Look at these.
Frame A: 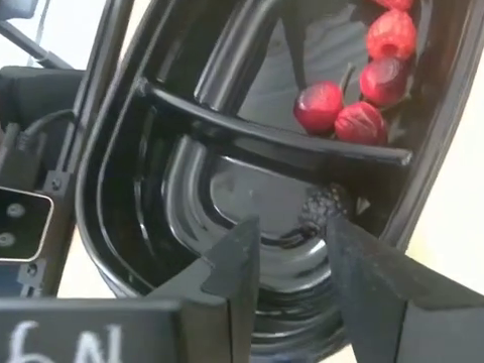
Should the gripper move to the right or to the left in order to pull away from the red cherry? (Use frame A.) left
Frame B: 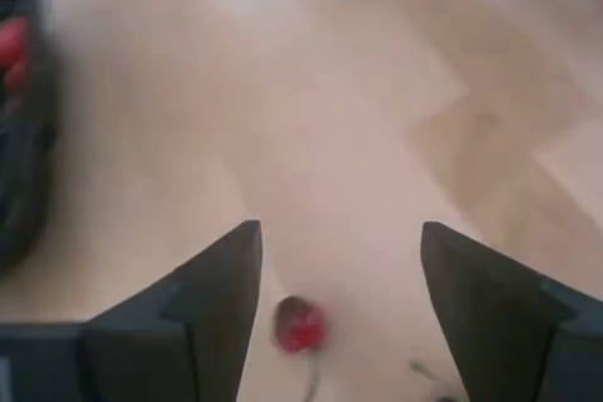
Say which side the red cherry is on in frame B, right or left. left
